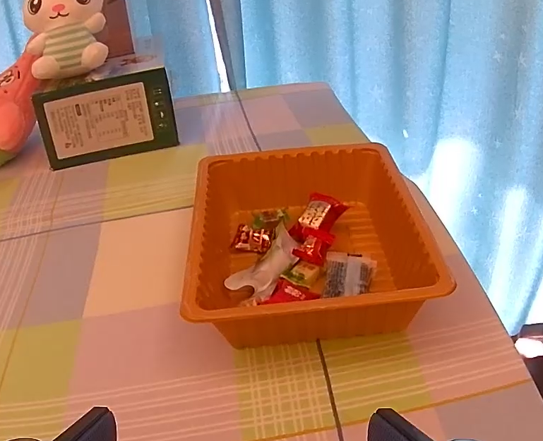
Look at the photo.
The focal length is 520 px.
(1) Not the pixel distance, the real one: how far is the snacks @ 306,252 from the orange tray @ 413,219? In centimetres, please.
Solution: 10.9 cm
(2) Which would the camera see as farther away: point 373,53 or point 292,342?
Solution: point 373,53
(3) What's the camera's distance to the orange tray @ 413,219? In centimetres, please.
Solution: 48.4 cm
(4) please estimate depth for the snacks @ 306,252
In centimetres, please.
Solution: 51.9 cm
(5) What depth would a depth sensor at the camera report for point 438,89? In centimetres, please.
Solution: 103.1 cm
